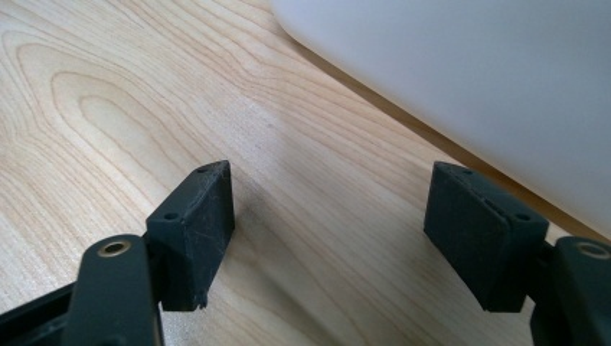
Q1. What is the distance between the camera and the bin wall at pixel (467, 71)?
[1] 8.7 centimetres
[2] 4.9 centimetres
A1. 1

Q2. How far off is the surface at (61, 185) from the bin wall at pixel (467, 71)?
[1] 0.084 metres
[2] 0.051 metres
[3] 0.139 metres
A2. 3

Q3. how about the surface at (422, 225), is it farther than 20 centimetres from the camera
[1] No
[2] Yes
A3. 1

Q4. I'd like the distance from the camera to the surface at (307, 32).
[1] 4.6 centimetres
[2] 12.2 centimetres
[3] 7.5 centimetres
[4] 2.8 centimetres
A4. 2

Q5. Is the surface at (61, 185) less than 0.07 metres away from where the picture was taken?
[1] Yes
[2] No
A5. 2

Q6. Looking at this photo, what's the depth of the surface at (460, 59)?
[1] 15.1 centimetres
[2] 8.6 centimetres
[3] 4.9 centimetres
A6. 2

